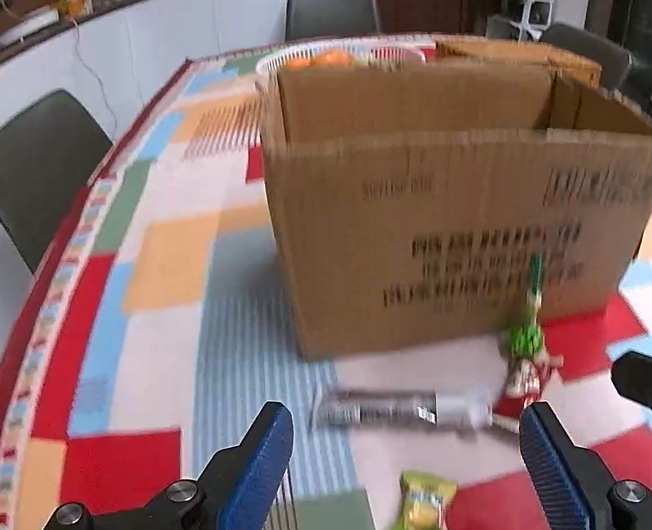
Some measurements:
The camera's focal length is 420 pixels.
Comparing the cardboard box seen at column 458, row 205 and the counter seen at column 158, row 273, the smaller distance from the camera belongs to the cardboard box.
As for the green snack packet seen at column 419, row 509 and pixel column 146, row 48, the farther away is pixel column 146, row 48.
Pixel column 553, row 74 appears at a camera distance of 28.3 cm.
